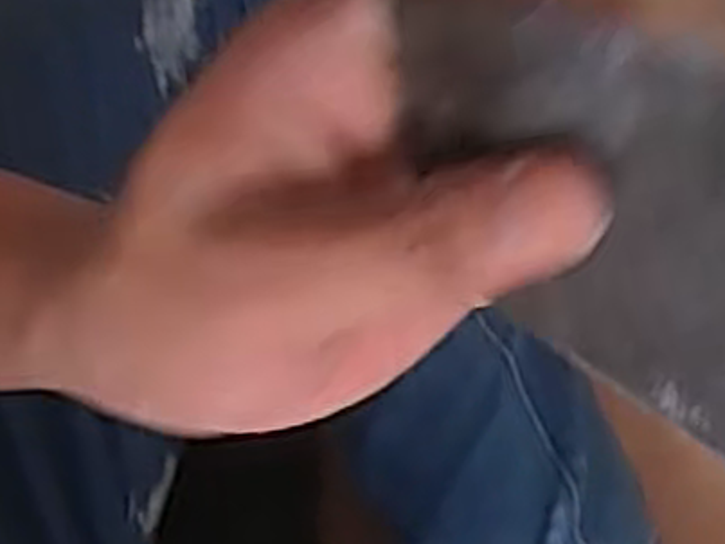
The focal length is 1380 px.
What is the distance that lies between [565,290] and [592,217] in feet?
0.116

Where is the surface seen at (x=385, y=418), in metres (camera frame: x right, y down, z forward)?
(0.010, 0.059, 0.567)

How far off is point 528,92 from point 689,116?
0.109ft

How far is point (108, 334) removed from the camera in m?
0.276

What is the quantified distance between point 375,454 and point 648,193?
14.29 inches

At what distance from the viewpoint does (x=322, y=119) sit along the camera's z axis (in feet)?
0.829

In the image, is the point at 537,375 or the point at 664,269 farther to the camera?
the point at 537,375

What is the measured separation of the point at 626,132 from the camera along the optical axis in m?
0.213

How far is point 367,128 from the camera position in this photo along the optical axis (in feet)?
0.834

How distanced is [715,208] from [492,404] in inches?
13.52

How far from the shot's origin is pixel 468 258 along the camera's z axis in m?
0.235

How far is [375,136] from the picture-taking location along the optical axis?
25.5 centimetres

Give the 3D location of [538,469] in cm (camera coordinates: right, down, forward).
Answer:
(7.0, 7.8, 55.1)

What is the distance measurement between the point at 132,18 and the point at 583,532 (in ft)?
0.881

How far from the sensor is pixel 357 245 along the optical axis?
0.790 feet

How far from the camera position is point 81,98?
1.809 feet

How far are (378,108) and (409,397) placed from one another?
320 mm

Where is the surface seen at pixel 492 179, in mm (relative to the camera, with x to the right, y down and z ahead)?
(22, -16, 233)

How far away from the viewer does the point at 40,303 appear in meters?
0.295
